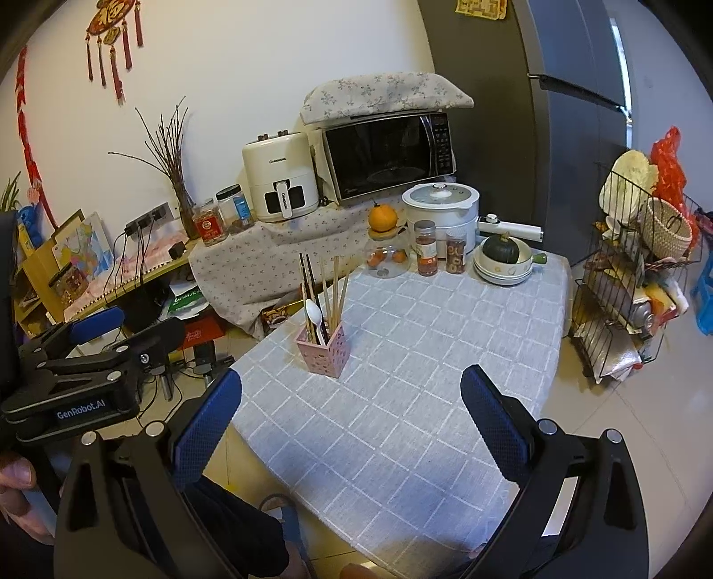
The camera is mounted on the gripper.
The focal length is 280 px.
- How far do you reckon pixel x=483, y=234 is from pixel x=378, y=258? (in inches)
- 14.5 inches
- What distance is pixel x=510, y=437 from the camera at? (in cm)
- 7.1 centimetres
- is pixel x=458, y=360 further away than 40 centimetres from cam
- yes
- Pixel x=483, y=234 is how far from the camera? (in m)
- 0.817 metres
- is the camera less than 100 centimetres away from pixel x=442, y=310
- yes
